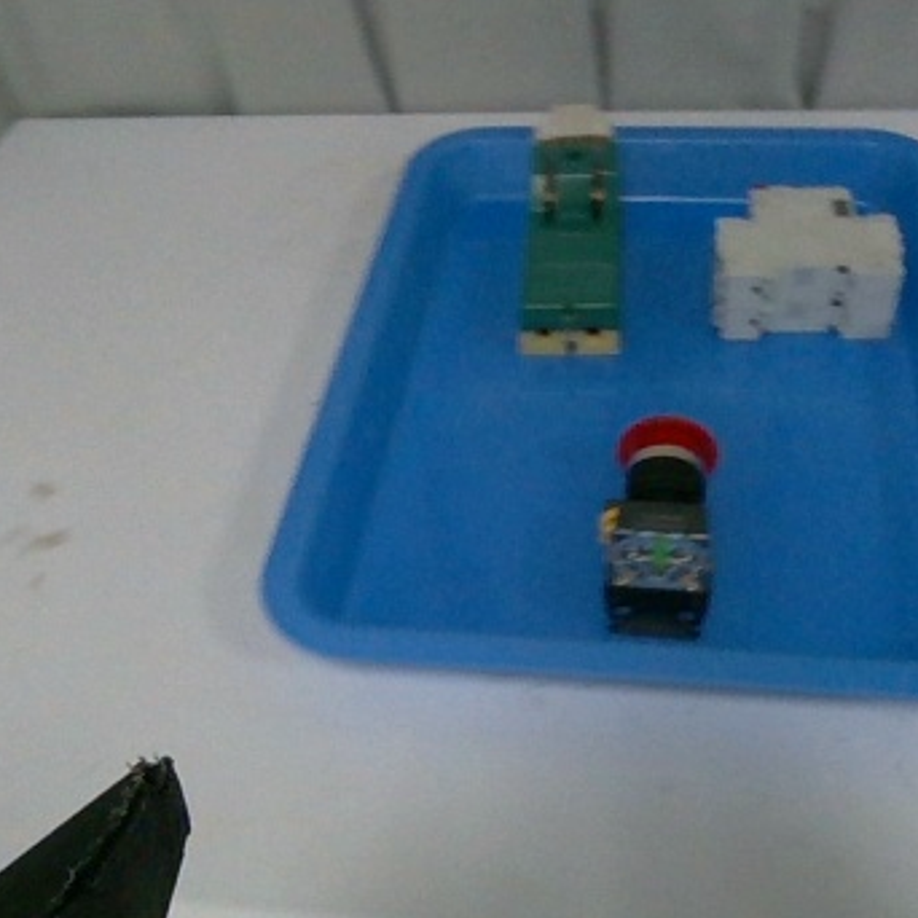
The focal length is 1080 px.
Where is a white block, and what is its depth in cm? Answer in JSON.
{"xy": [806, 272], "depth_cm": 46.5}
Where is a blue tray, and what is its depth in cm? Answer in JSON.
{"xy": [371, 565], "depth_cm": 42.0}
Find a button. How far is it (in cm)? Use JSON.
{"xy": [667, 519], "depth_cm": 37.8}
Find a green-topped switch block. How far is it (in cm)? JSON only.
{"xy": [573, 267], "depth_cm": 49.0}
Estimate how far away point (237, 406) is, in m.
0.482
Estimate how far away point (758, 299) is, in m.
0.474
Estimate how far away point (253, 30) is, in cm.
57.7
